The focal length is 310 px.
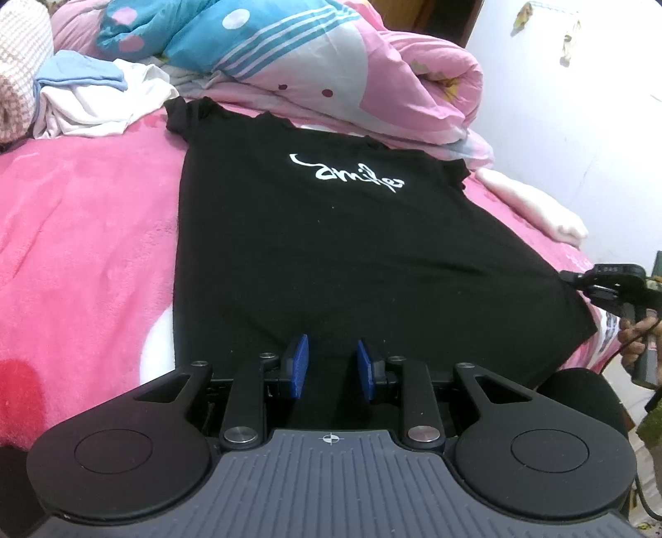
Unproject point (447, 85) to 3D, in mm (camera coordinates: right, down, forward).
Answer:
(285, -463, 634)

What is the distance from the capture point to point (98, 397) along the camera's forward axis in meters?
0.091

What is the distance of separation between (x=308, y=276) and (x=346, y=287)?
0.082 feet

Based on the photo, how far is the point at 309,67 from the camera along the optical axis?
1.544 ft

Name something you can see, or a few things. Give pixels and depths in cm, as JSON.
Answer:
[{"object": "rolled pink duvet", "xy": [372, 83], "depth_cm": 48.9}, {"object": "black T-shirt", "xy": [331, 248], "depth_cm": 22.3}]

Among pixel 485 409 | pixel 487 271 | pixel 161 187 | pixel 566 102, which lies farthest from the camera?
pixel 566 102

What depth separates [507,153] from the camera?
1.451 meters

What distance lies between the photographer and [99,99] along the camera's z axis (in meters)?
0.283

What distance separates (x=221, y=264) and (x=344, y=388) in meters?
0.097

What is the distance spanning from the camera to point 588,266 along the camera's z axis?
1.729ft

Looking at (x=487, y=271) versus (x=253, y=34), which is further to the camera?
(x=253, y=34)

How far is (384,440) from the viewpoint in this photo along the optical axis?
61mm

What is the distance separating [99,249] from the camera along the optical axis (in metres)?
0.142

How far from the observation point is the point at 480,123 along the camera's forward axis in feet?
5.234

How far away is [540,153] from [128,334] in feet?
5.773

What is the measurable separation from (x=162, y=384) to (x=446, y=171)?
0.561 m

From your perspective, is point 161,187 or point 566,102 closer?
point 161,187

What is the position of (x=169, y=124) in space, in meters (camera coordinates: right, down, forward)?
(-0.208, -0.186, 0.322)
